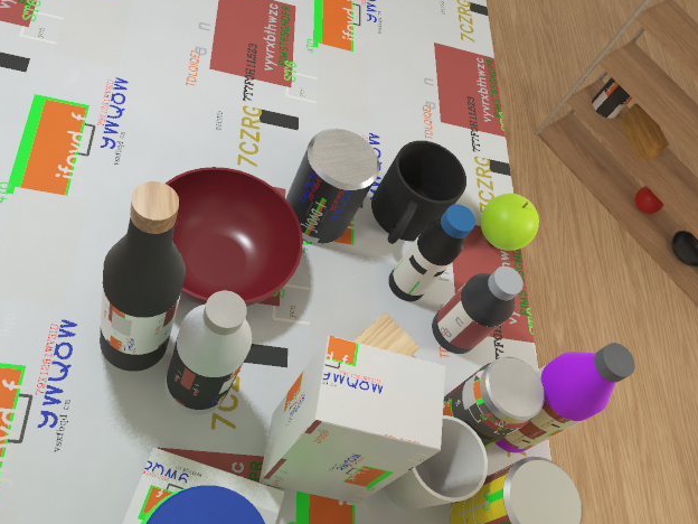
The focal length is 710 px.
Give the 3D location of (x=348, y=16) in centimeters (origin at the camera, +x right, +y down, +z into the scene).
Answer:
(-0.1, -33.2, 96.2)

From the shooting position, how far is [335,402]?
1.584 ft

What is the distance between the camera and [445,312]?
2.396 feet

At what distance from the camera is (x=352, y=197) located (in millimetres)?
693

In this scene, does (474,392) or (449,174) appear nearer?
(474,392)

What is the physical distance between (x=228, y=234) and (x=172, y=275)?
0.213m

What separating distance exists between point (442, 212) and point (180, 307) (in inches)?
11.48

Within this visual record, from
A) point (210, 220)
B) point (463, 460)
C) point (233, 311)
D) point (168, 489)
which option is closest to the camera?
point (233, 311)

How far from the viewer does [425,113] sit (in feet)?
3.009

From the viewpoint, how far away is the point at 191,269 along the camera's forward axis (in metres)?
0.700

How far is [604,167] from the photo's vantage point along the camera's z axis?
1.937 metres

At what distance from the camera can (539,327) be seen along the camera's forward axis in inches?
63.31

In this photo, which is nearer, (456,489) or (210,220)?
(456,489)

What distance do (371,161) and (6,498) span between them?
0.432 metres

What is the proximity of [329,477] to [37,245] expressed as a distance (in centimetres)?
34.7

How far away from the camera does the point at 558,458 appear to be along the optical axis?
4.779 ft

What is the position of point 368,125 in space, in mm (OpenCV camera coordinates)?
(24, -167, 875)
